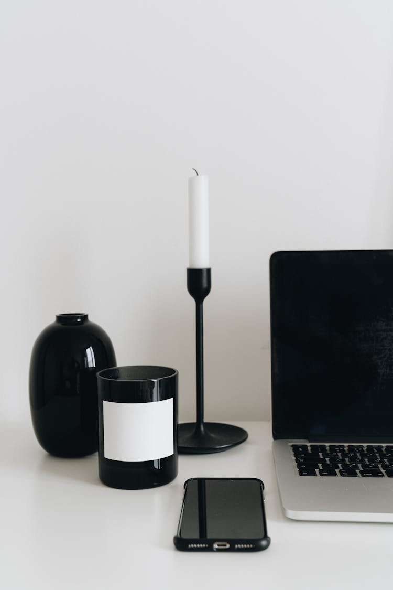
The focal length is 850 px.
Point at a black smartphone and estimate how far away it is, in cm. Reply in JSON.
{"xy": [222, 515], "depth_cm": 71.4}
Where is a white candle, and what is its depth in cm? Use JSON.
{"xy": [198, 222], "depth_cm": 89.6}
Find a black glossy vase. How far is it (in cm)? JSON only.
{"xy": [68, 384], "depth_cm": 85.9}
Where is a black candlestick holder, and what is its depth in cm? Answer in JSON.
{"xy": [203, 429], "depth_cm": 91.3}
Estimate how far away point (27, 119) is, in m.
1.01
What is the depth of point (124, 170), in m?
1.00
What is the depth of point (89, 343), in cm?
87.2
